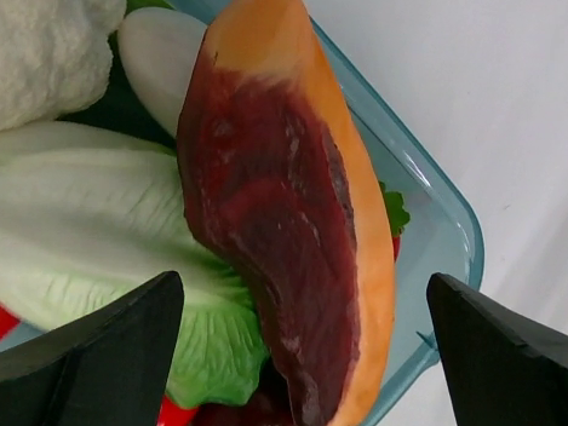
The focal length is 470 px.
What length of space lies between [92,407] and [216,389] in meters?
0.145

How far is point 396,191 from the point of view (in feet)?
0.878

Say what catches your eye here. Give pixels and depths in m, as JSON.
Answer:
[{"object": "food", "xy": [288, 206], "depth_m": 0.193}, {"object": "bowl", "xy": [448, 224], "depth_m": 0.263}]

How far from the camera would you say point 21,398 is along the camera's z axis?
6.7cm

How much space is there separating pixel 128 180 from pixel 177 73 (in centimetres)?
6.1

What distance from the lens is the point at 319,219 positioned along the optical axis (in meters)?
0.208

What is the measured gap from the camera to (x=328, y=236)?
216 mm

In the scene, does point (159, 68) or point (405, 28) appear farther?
point (405, 28)

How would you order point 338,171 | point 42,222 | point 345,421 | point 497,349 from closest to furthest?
1. point 497,349
2. point 42,222
3. point 338,171
4. point 345,421

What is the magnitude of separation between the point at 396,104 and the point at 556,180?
0.183 m

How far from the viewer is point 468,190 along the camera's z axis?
0.361m

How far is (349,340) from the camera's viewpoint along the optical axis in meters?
0.257

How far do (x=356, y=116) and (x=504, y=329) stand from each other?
142 millimetres

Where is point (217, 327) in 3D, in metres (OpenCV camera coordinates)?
(-0.029, 0.050, 0.207)

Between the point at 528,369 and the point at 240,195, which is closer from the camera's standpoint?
the point at 528,369

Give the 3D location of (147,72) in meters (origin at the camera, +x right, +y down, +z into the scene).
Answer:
(-0.060, -0.062, 0.213)

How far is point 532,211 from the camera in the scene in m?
0.393

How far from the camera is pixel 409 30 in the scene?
29.5cm
